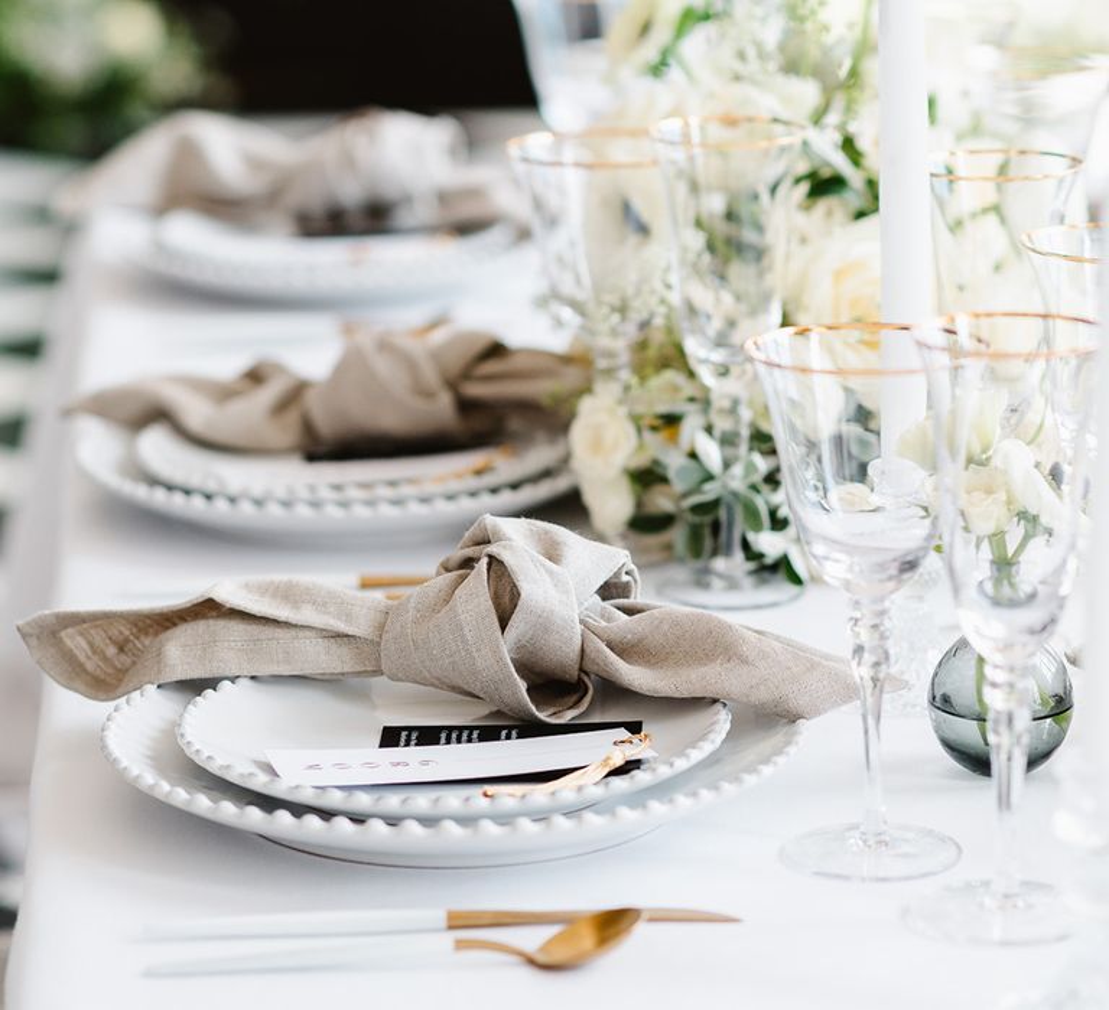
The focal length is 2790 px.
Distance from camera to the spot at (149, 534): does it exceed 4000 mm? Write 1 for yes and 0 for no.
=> 0
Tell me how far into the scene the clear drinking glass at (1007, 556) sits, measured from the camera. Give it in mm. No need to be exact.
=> 1035 mm.
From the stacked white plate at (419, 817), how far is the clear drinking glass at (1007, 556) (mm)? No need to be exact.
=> 257 mm.
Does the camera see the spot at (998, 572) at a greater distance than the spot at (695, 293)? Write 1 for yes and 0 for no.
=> 0
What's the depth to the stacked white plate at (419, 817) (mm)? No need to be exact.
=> 1111 mm.
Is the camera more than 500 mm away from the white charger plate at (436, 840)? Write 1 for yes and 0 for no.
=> 1
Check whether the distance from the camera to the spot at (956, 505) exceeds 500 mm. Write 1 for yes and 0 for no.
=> 1
